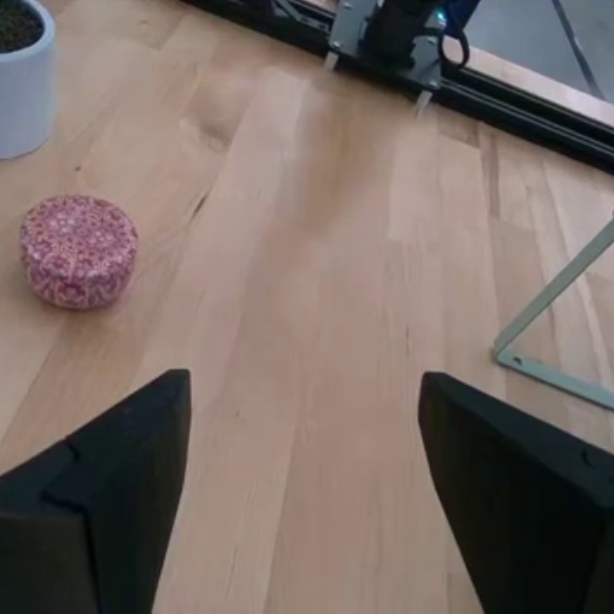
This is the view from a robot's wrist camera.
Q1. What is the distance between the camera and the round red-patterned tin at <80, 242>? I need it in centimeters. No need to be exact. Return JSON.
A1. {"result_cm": 30}

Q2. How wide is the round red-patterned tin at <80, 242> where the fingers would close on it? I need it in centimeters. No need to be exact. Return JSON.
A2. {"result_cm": 6}

